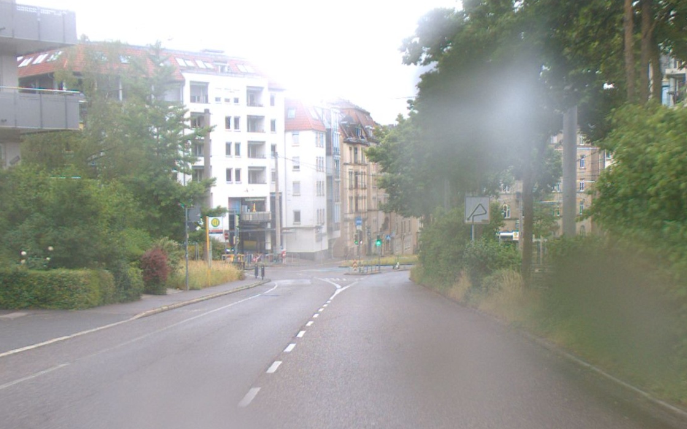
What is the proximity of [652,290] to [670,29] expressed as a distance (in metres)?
5.50

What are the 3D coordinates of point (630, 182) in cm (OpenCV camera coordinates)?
(323, -35, 1103)

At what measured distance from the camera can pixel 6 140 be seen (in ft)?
114

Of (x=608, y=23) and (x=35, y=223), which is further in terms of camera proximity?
(x=35, y=223)

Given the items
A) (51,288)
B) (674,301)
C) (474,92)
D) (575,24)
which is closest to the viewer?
(674,301)

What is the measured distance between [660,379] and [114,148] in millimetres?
57527

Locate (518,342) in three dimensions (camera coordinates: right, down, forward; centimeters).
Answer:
(307, 214, 1721)

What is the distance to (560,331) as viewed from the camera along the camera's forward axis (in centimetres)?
1649

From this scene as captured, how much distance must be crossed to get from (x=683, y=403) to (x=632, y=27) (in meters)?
8.00

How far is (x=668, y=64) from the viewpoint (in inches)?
668

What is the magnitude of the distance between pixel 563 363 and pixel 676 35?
5.16 metres

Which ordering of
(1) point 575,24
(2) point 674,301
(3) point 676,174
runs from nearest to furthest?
1. (3) point 676,174
2. (2) point 674,301
3. (1) point 575,24

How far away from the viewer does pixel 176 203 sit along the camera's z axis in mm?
58592

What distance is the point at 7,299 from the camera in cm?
2788

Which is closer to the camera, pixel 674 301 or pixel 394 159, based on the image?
pixel 674 301

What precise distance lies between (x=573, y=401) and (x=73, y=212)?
2209cm

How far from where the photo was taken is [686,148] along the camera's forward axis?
9.32 metres

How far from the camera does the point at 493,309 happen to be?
943 inches

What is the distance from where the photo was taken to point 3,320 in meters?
24.7

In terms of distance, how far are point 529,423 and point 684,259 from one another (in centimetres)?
263

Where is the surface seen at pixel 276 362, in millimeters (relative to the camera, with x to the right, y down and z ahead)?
(-968, 2046, 14316)

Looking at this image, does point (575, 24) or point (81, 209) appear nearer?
point (575, 24)

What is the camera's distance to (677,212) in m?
11.1
